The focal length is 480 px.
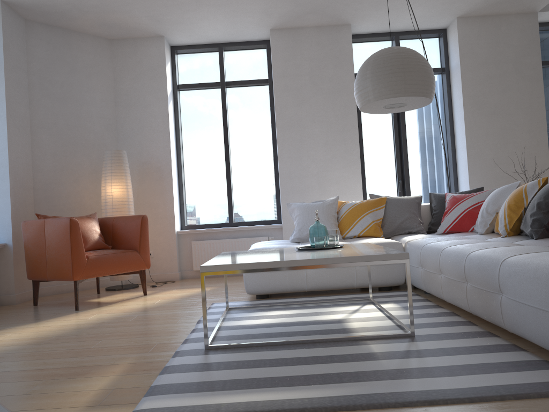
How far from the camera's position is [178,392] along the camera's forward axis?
185cm

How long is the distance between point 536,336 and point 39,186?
192 inches

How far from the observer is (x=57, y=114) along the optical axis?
533 centimetres

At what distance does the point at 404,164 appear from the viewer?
20.1 ft

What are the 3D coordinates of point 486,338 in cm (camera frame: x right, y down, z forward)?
(104, 65, 233)

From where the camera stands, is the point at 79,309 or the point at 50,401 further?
the point at 79,309

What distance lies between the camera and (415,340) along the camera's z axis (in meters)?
2.37

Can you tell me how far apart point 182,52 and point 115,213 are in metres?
2.43

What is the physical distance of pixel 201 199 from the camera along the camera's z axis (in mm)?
6254

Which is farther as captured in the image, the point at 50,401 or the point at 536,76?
the point at 536,76

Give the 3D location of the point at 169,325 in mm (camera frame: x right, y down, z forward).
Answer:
(-702, 799, 3170)

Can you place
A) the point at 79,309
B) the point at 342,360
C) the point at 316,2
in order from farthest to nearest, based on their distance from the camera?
1. the point at 316,2
2. the point at 79,309
3. the point at 342,360

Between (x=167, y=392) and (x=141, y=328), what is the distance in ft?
4.52

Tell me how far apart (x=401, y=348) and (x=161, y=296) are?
9.21ft

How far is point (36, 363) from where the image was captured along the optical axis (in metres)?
2.44

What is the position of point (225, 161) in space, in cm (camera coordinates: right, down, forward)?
(-63, -57, 614)

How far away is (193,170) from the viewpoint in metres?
6.26

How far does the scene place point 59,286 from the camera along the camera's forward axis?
17.1 feet

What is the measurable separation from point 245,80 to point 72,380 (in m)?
4.79

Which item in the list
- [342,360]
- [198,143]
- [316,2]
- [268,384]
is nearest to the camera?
[268,384]

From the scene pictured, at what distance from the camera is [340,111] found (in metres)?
5.81

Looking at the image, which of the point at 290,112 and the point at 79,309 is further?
the point at 290,112

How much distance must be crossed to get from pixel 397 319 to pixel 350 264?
57 centimetres
